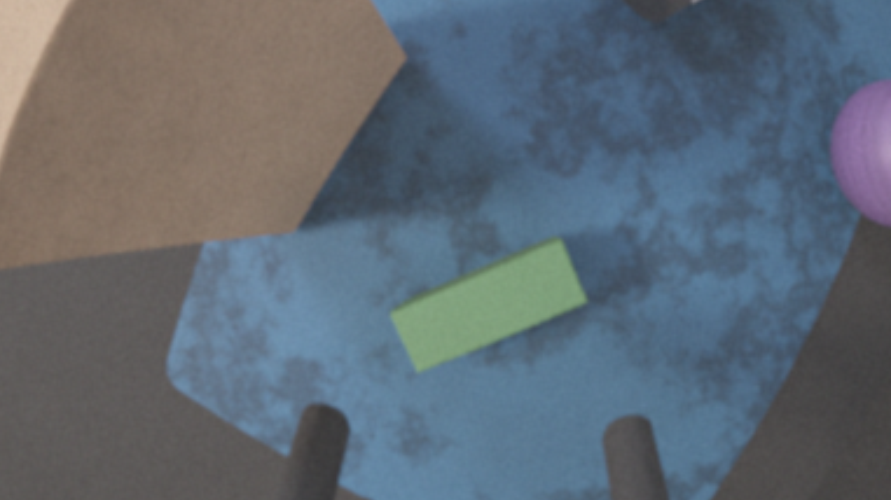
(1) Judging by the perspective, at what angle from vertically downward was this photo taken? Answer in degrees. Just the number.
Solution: 7
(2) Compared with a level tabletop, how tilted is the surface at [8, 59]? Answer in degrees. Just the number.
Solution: 0
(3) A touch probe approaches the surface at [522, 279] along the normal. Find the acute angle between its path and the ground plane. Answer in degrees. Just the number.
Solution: 90
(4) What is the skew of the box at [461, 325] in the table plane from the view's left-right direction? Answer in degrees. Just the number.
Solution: 24
